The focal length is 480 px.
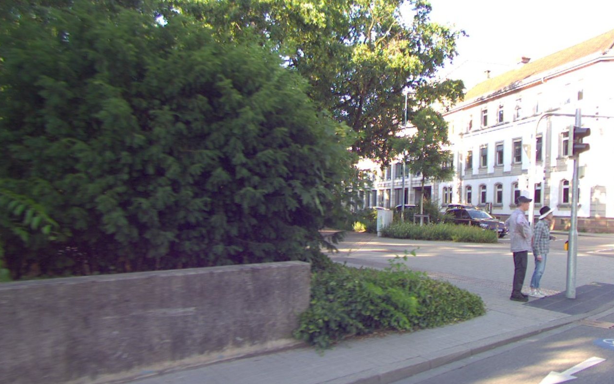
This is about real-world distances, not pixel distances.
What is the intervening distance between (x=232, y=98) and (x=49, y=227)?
84.2 inches

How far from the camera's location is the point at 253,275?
15.0ft

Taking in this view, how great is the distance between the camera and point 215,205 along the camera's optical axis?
5.43 metres

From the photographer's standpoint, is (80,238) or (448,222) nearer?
(80,238)

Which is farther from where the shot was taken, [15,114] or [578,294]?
[578,294]

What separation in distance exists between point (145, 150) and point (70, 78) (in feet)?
3.54

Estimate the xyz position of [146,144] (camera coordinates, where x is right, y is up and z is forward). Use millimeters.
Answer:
(-1626, 460, 4927)

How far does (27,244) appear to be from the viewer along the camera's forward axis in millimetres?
4703

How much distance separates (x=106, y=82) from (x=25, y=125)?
47.9 inches

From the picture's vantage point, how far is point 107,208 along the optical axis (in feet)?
15.0

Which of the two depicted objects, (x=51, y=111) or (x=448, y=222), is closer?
(x=51, y=111)

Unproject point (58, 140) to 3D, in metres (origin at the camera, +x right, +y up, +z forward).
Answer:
(-2.37, 0.46, 4.65)

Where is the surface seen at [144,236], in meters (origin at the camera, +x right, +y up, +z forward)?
(-1.66, -0.44, 4.93)

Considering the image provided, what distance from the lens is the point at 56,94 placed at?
4711 millimetres

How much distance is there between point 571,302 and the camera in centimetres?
805

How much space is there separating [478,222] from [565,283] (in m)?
15.6

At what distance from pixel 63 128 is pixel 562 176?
130ft

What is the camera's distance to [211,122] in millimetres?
5235

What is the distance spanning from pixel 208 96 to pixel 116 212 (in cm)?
162

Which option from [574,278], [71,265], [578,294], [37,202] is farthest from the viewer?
[574,278]

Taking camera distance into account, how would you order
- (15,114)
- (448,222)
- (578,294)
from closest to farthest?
(15,114) < (578,294) < (448,222)

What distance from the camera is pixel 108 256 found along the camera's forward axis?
5214 millimetres

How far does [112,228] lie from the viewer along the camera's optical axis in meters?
4.50
